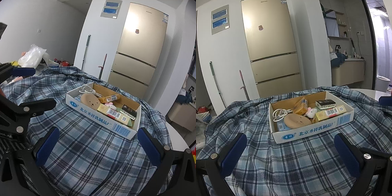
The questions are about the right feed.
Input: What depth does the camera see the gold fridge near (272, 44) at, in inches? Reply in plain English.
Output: Judging by eye, the gold fridge near (272, 44) is 39.2 in from the camera.
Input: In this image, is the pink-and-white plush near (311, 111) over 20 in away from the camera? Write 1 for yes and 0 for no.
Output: 0
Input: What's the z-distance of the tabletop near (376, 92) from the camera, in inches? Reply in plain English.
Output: Seen from the camera, the tabletop near (376, 92) lies at a depth of 17.5 in.
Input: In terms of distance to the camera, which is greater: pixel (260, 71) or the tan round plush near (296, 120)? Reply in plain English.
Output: For pixel (260, 71) versus the tan round plush near (296, 120), the deeper object is pixel (260, 71).
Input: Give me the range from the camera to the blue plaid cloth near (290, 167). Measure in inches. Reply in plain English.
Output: The distance between the lens and the blue plaid cloth near (290, 167) is 7.1 in.
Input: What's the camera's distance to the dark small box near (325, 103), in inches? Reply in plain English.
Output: The dark small box near (325, 103) has a depth from the camera of 14.1 in.
